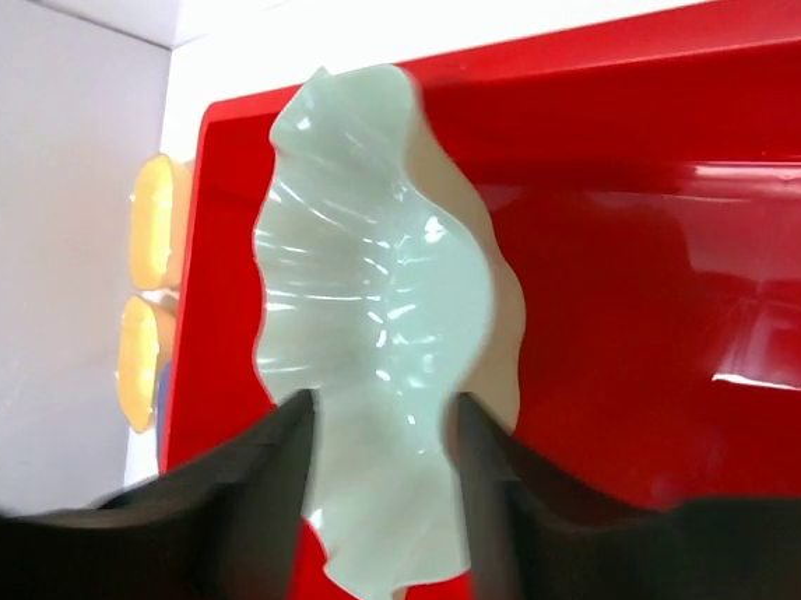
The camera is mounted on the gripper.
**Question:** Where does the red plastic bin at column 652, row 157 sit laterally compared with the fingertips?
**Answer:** My estimate is 9.9 cm to the right.

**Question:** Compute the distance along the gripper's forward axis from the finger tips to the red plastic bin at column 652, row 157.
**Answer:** 10.3 cm in the pointing direction.

